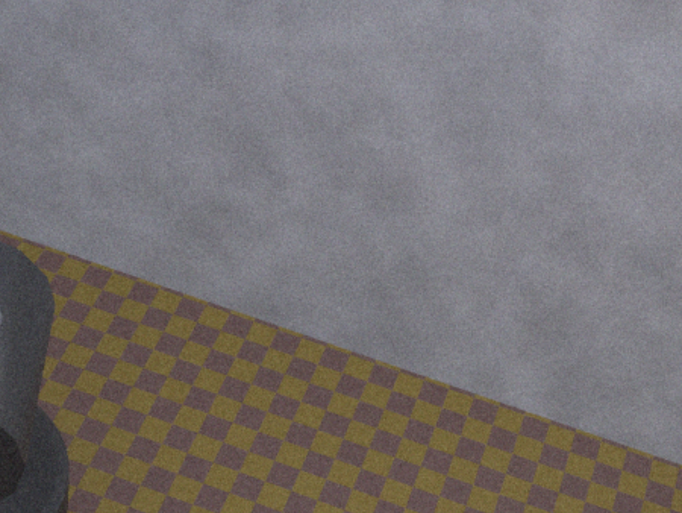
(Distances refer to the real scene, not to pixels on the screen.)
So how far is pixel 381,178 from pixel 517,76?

13.7 cm

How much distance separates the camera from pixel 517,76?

99.1 cm

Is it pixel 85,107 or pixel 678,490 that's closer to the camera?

Pixel 678,490

